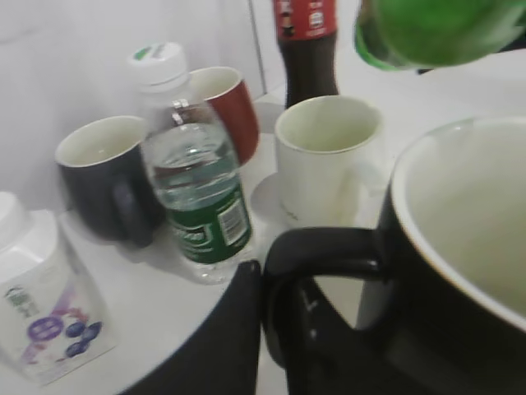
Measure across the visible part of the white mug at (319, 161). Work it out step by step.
Actual span ≈ 7.9 cm
Opposite edges: (276, 162), (383, 160)
Apparent span = √((383 - 276)² + (162 - 160)²) = 107 px
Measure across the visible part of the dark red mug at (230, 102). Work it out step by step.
Actual span ≈ 10.3 cm
Opposite edges: (207, 67), (257, 144)
Apparent span = √((257 - 207)² + (144 - 67)²) = 92 px
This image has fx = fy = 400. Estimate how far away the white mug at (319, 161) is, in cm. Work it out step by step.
Depth = focal length × actual span / apparent span = 400 × 7.9 / 107 = 29.5 cm
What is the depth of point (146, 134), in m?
0.253
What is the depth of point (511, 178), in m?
0.126
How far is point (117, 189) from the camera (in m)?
0.313
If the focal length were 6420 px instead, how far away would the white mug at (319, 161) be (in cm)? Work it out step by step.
Depth = focal length × actual span / apparent span = 6420 × 7.9 / 107 = 474.0 cm
